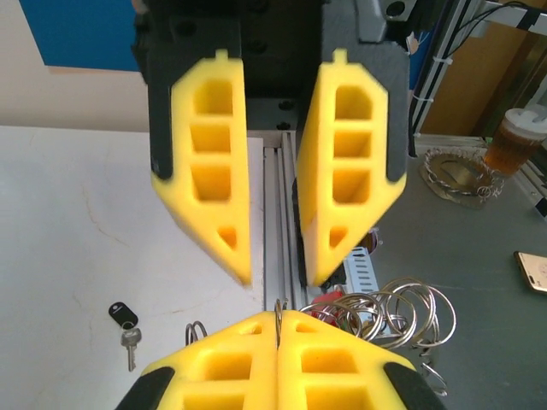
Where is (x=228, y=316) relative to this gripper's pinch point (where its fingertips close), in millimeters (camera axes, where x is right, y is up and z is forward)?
(-64, -119, 367)

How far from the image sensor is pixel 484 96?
0.97 m

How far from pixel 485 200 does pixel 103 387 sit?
0.72m

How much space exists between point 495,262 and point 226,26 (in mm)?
623

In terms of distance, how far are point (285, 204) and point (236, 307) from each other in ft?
0.74

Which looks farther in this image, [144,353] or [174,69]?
[144,353]

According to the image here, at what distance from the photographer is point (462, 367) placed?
433 millimetres

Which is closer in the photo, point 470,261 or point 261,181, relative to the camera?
point 470,261

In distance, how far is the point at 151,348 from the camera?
42.2 centimetres

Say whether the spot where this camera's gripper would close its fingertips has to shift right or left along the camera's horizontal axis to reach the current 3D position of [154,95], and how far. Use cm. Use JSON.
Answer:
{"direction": "left", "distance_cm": 3.4}

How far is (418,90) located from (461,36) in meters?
0.12

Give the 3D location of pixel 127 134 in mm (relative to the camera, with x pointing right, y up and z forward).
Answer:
(-324, 155, 741)

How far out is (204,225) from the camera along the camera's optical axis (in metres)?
0.09

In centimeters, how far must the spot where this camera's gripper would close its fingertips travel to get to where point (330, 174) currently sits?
4.6

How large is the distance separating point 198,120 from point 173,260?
0.46m

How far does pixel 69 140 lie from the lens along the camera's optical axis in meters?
0.71

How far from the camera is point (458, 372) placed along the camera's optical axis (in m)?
0.43

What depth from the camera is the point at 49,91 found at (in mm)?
712

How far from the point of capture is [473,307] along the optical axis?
0.50 m

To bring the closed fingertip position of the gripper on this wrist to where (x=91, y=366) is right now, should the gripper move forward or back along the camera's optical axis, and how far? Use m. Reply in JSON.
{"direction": "forward", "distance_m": 0.307}

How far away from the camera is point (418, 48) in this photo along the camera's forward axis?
0.67 metres

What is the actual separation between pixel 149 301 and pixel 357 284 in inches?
12.01

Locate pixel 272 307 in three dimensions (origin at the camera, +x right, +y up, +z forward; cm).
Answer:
(-0.3, -14.6, 47.8)

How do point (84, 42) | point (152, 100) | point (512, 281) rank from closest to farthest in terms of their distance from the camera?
point (152, 100) < point (512, 281) < point (84, 42)

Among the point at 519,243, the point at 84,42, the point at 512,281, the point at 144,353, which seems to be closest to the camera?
the point at 144,353

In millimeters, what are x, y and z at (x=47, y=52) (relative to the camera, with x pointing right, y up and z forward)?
(-448, 300, 657)
